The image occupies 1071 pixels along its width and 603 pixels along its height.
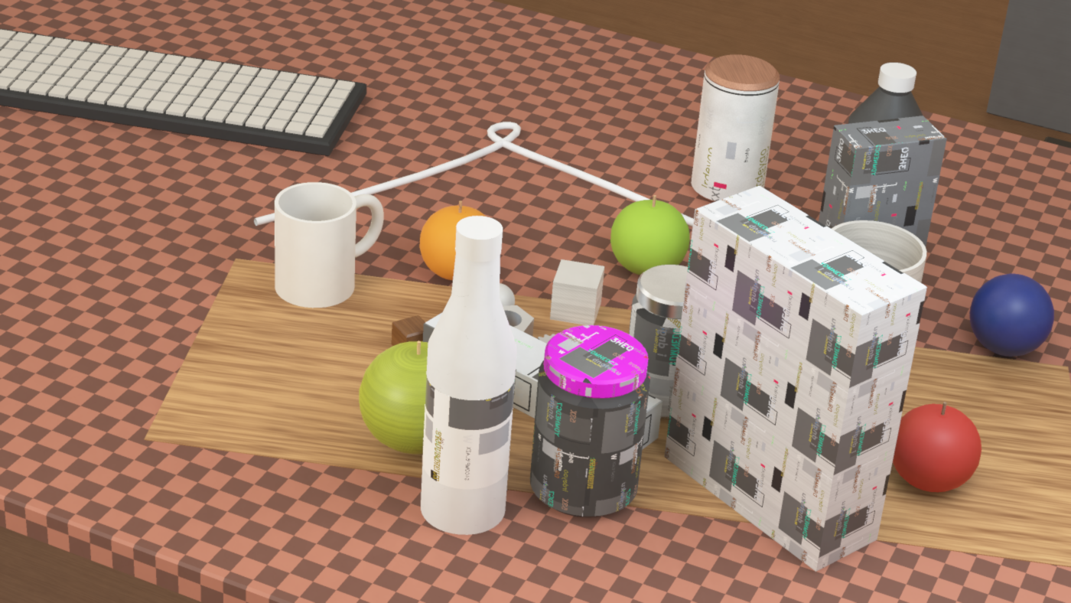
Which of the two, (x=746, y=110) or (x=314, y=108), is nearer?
(x=746, y=110)

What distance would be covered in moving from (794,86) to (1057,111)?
217.9 centimetres

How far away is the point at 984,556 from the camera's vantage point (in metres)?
1.465

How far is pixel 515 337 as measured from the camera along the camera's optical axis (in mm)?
1595

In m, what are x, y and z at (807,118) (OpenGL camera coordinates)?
(0.265, 0.178, -2.019)

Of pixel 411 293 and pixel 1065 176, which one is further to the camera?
pixel 1065 176

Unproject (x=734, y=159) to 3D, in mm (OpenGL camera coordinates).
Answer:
(175, 125, -1833)

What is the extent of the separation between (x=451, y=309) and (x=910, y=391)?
1.450ft

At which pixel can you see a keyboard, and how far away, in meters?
(176, 92), 1.941 meters

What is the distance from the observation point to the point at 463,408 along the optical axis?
1.388 meters

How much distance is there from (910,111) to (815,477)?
0.453 m

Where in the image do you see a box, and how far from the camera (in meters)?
(791, 373), 1.394 meters

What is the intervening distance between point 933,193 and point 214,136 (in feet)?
2.152

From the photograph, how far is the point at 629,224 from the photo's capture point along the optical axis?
5.646 feet

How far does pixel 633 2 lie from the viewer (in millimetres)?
4515

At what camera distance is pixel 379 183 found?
1.856 meters

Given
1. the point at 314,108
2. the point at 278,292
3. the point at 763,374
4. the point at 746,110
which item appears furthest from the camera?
the point at 314,108

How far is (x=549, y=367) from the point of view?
142.3 cm

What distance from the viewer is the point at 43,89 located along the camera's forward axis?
1928 millimetres
